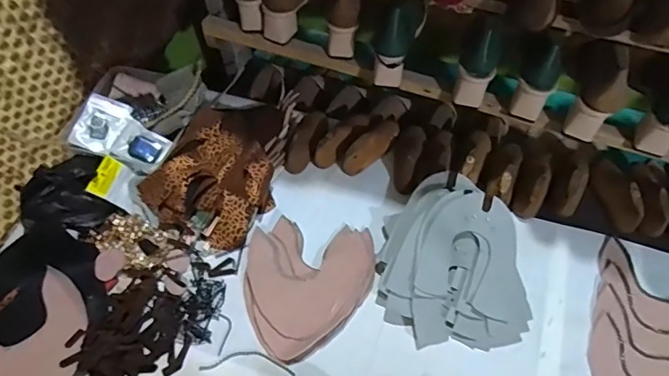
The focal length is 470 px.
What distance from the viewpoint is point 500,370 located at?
0.656 m

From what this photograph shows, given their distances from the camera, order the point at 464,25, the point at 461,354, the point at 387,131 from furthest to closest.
the point at 464,25 > the point at 387,131 > the point at 461,354

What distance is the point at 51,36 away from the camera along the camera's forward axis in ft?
2.720

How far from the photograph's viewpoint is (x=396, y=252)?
0.710m

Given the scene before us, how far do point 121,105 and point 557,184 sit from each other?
30.17 inches

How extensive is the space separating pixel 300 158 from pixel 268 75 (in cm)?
26.9

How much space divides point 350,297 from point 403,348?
0.340ft

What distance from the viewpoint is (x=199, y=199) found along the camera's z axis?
74.4 cm

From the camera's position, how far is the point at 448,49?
1160 millimetres

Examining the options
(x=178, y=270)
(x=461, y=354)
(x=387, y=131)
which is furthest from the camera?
(x=387, y=131)

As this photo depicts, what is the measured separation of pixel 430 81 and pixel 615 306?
45.0 centimetres

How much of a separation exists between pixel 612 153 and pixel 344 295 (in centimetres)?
69.8

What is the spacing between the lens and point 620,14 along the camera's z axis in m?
0.546

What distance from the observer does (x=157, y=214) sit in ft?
2.462

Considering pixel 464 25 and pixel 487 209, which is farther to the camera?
pixel 464 25

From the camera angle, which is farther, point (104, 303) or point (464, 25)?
point (464, 25)

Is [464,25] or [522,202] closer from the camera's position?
[522,202]

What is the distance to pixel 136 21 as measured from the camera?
991 mm

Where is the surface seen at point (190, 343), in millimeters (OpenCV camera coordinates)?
(-207, 224, 681)

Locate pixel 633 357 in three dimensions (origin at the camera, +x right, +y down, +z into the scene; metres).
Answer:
(0.416, 0.236, 0.660)

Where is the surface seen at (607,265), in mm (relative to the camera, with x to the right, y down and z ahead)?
(423, 120, 732)

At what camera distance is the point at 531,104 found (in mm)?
733

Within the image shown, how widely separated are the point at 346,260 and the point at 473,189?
0.219 meters
